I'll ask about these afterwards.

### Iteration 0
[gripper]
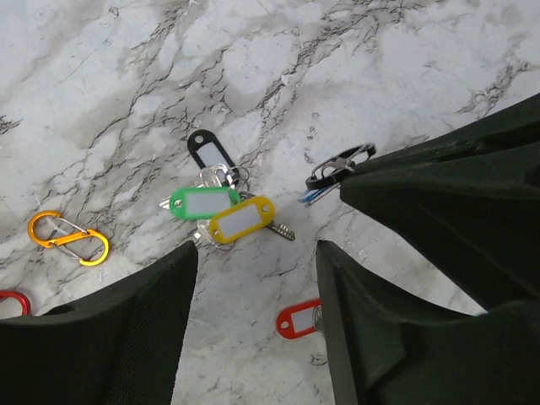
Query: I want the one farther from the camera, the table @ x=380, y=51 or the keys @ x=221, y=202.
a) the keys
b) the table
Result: b
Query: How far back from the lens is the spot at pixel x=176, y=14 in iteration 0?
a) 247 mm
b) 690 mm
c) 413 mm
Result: a
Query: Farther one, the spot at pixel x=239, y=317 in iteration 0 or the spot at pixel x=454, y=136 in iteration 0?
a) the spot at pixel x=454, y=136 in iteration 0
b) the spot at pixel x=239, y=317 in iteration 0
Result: b

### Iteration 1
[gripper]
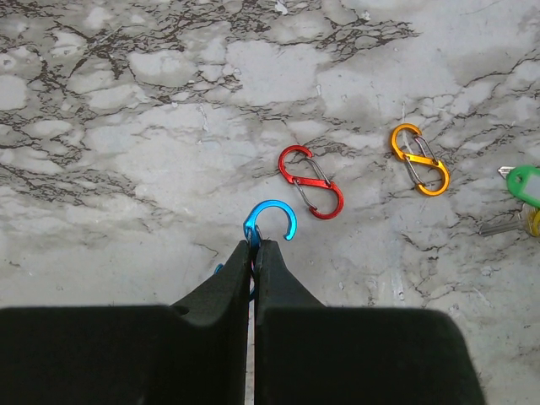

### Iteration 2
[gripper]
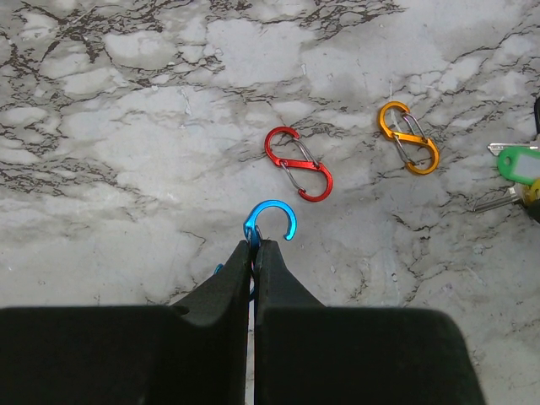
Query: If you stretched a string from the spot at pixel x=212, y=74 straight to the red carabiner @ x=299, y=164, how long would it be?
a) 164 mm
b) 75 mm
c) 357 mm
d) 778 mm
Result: b

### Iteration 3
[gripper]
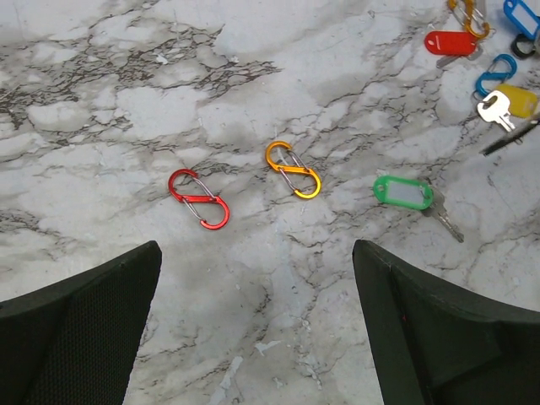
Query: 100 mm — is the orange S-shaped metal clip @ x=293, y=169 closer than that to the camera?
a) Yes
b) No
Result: b
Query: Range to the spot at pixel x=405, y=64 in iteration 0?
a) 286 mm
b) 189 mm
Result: a
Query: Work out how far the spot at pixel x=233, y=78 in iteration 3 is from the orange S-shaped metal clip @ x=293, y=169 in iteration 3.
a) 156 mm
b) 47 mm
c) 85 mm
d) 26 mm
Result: c
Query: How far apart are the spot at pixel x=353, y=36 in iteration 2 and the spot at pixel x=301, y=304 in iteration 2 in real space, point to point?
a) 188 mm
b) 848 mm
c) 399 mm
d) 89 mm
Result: a
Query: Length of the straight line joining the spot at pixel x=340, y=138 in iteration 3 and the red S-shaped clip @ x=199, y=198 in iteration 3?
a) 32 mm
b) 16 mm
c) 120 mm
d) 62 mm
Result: c
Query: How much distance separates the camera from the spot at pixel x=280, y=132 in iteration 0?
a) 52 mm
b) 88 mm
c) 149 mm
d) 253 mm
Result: d
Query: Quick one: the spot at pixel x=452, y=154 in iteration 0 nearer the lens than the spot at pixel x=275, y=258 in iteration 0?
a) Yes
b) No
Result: a
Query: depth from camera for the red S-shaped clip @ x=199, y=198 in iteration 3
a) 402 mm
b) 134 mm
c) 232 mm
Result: c
